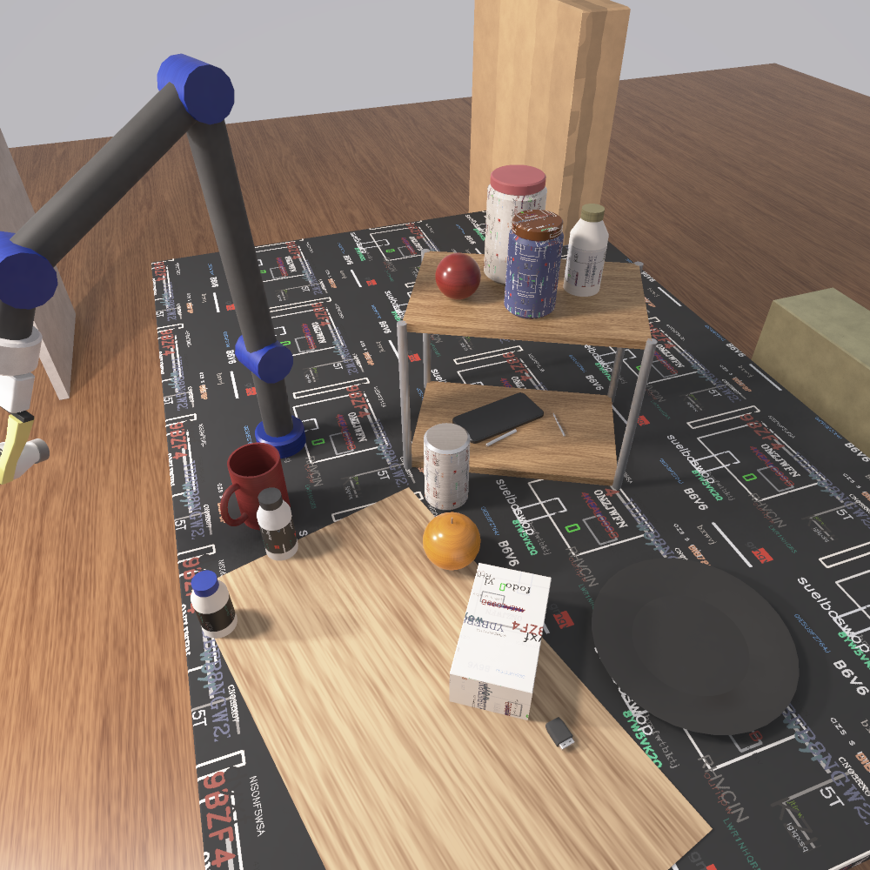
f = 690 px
Which one's nearer, the box at column 500, row 641 or the phone at column 498, row 417?
A: the box B: the phone
Answer: A
Depth reading at the ball at column 458, row 276?
A: 168.4 cm B: 92.2 cm
Answer: B
Range to the bottle at column 212, row 605?
A: 82.6 cm B: 16.3 cm C: 28.0 cm D: 48.1 cm
Answer: A
Which of pixel column 268, row 415 and pixel column 140, row 163 is at the greater distance from the camera?
A: pixel column 140, row 163 B: pixel column 268, row 415
Answer: B
Out of pixel column 17, row 366 and pixel column 666, row 642, which one is the farther away?
A: pixel column 666, row 642 B: pixel column 17, row 366
Answer: A
